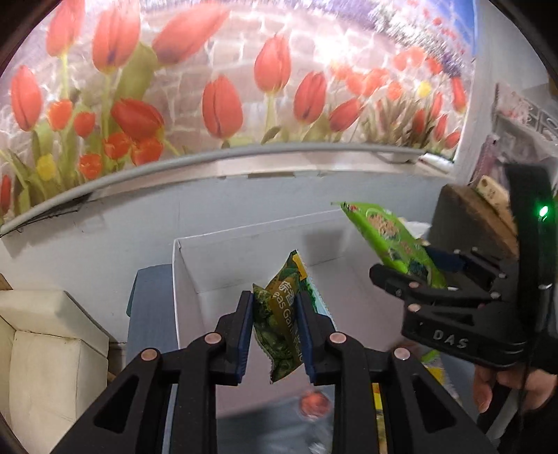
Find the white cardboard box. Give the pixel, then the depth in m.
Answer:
(244, 276), 0.332 m

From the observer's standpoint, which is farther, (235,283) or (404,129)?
(404,129)

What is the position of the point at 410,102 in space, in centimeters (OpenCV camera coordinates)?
(30.9, -31.7, 33.7)

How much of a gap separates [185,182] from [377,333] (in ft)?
1.33

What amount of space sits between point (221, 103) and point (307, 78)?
0.14 m

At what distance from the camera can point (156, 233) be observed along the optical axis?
39.4 centimetres

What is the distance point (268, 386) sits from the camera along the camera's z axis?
0.23 meters

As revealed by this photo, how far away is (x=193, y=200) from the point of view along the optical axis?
0.37 m

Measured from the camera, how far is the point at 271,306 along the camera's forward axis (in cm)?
10.9

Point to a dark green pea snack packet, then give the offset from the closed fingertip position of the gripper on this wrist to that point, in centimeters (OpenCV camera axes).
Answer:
(281, 328), offset (0.4, 1.2, -2.1)

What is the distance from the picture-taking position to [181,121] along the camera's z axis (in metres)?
0.26

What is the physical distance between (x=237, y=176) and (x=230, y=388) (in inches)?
13.25

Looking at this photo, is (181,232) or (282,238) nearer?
(282,238)

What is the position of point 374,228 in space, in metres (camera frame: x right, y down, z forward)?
(0.084, -0.011, 0.168)

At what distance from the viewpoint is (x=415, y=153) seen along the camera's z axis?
448 millimetres

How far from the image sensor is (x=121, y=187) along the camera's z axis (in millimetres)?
329

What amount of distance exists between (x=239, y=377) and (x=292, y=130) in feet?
1.17

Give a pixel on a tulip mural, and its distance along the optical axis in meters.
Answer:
[223, 87], 0.243 meters

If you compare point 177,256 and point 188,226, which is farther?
point 188,226

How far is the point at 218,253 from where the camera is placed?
0.935 feet
